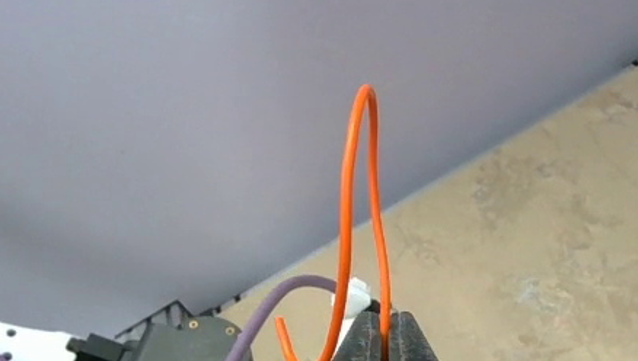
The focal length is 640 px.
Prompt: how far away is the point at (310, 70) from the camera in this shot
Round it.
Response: 0.74 meters.

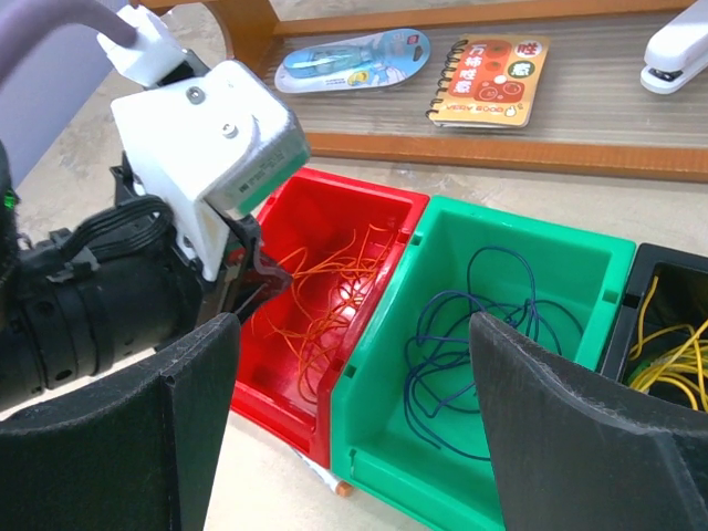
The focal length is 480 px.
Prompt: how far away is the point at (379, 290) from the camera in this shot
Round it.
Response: 0.29 meters.

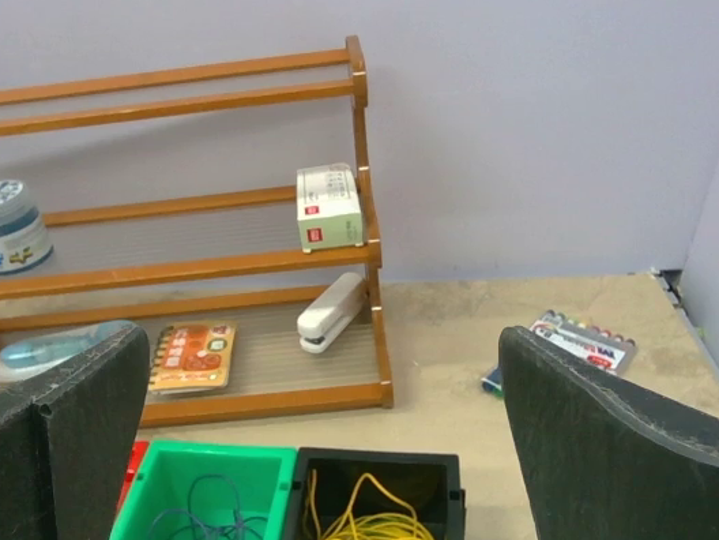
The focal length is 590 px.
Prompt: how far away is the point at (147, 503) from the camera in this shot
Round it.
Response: 0.42 meters.

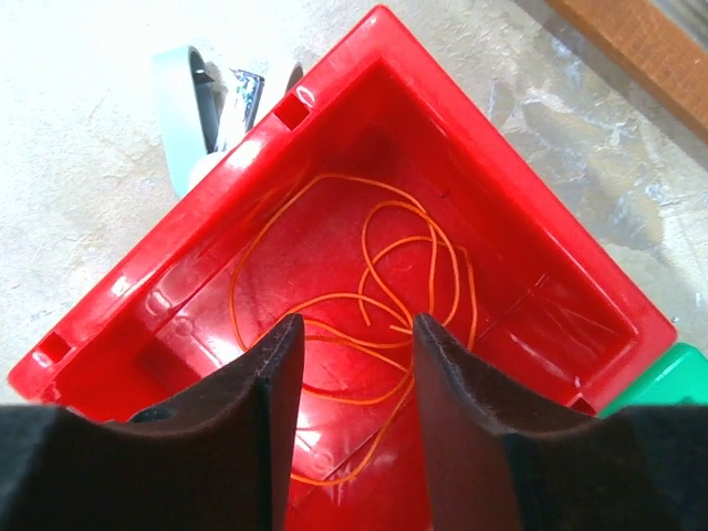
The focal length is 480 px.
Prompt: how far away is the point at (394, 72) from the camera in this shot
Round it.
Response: 0.12 meters.

